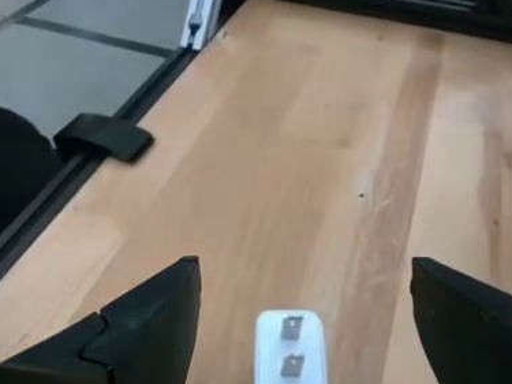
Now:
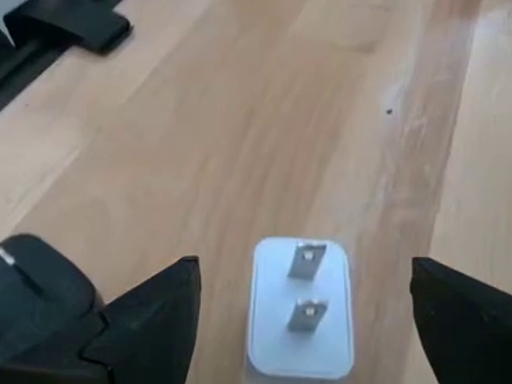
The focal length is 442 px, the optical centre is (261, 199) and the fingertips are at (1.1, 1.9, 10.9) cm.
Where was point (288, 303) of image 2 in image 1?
[280, 357]
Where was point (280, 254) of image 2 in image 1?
[274, 323]
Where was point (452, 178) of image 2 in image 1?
[413, 247]
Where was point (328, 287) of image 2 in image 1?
[309, 344]
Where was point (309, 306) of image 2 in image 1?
[292, 358]
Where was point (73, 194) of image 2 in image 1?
[118, 279]
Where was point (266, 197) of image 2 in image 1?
[267, 273]
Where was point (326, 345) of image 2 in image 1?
out of view
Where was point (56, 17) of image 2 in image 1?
[92, 134]
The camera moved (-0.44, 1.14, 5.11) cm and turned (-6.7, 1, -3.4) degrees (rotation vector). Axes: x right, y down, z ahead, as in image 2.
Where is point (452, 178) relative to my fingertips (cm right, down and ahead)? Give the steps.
In image 1: (413, 247)
Lens distortion: small
With the camera's turn undone = (413, 247) rotated by (6.7, -1, 3.4) degrees = (402, 204)
Shift in x = 402 - 452 = -50 px
Pixels from centre = 402 - 261 = 141 px
Depth = (focal length * move right - pixels from centre * move ahead) / shift = (442 * (-0.44) - 141 * 5.11) / (-50) = (-194.48 - 720.51) / (-50) = -914.99 / (-50) = 18.3 cm
Right of the camera = (x - centre x) * depth / focal length = (452 - 261) * 18.3 / 442 = 7.9 cm
Down from the camera = (y - centre y) * depth / focal length = (178 - 199) * 18.3 / 442 = -0.9 cm
Offset = (right, down, depth) - fingertips = (7.9, -0.9, 18.3) - (1.1, 1.9, 10.9) = (6.8, -2.8, 7.4) cm
Between the fingers? no
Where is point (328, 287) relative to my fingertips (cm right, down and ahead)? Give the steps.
In image 1: (309, 344)
Lens distortion: small
With the camera's turn undone = (309, 344) rotated by (6.7, -1, 3.4) degrees = (293, 291)
Shift in x = 293 - 328 = -35 px
Pixels from centre = 293 - 261 = 32 px
Depth = (focal length * move right - pixels from centre * move ahead) / shift = (442 * (-0.44) - 32 * 5.11) / (-35) = (-194.48 - 163.52) / (-35) = -358 / (-35) = 10.2 cm
Right of the camera = (x - centre x) * depth / focal length = (328 - 261) * 10.2 / 442 = 1.5 cm
Down from the camera = (y - centre y) * depth / focal length = (287 - 199) * 10.2 / 442 = 2.0 cm
Offset = (right, down, depth) - fingertips = (1.5, 2.0, 10.2) - (1.1, 1.9, 10.9) = (0.4, 0.1, -0.7) cm
Between the fingers? yes
